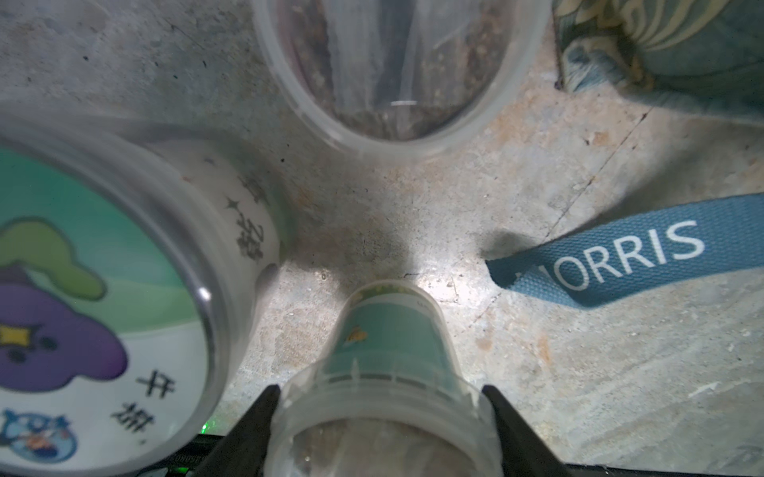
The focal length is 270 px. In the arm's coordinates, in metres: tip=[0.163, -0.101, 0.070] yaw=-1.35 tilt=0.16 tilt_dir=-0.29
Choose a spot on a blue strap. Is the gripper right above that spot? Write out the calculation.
Blue strap: pixel (648, 251)
Where the gripper would land: (368, 299)
Offset right in the picture: about 0.142 m
Offset up in the picture: about 0.031 m
Picture right, in the arm's axes = (cos(yaw), sin(yaw)) = (cos(-1.35), sin(-1.35)) = (0.219, -0.976)
Picture up, in the arm's axes = (-sin(yaw), cos(yaw)) = (0.976, 0.219)
Move = offset right * picture right + offset up * picture up = 0.142 * (0.219, -0.976) + 0.031 * (0.976, 0.219) = (0.061, -0.132) m
New position = tip + move = (0.163, -0.101) + (0.061, -0.132) = (0.224, -0.233) m
Length of the move = sqrt(0.061^2 + (-0.132)^2) = 0.145 m
Lined up (within 0.02 m)? 0.145 >= 0.02, so no
